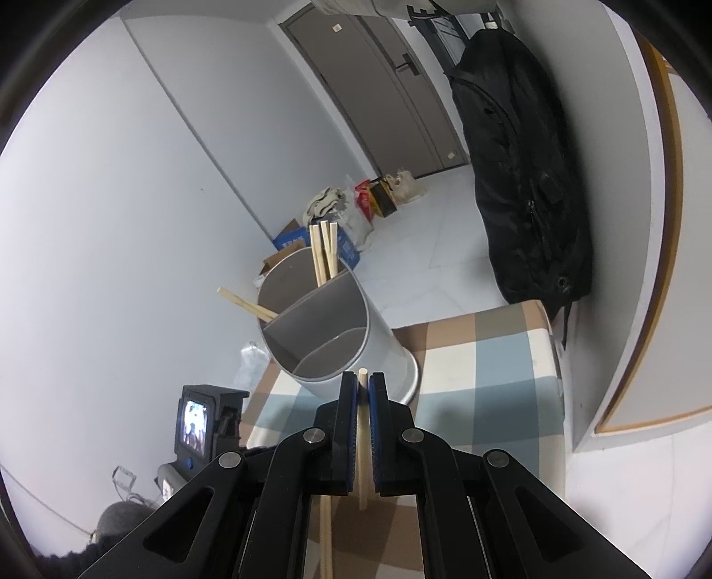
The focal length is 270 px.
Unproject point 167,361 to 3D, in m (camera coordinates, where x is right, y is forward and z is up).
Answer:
(-0.781, 0.870, -0.202)

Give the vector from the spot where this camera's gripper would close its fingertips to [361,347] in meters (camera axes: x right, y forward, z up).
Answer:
(-0.002, 0.099, 0.005)

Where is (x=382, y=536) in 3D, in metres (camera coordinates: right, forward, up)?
(0.017, 0.185, -0.204)

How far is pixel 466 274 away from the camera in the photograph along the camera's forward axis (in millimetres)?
1049

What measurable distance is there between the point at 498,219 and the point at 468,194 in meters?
1.48

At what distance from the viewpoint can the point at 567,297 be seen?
30.6 centimetres

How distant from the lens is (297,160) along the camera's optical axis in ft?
5.34

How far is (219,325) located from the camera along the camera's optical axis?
1.09 m

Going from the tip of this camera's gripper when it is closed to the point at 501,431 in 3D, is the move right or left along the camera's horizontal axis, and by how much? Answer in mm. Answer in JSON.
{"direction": "right", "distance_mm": 125}

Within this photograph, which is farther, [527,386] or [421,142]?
[421,142]

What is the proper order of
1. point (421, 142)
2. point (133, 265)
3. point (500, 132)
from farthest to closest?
point (421, 142)
point (133, 265)
point (500, 132)

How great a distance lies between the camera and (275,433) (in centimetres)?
34.4

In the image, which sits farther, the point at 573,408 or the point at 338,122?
the point at 338,122

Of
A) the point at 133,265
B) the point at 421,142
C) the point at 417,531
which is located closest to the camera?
the point at 417,531

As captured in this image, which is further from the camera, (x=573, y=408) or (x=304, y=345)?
(x=573, y=408)

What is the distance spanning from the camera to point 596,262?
0.27 metres

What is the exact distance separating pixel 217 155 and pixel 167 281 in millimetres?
721

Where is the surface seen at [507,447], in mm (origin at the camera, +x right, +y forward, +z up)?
(127, 194, -120)

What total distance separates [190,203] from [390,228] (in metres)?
1.20

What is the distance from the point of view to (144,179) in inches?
31.32

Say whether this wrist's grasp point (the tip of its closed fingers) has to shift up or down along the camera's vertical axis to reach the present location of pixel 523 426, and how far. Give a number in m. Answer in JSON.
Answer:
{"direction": "down", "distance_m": 0.068}

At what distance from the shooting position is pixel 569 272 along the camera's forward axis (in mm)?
287

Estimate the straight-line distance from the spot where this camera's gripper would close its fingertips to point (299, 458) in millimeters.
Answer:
64

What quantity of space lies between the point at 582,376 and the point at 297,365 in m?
0.55

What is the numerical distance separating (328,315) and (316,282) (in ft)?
0.13

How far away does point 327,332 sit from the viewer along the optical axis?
0.918 feet

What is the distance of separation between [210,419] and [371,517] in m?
0.17
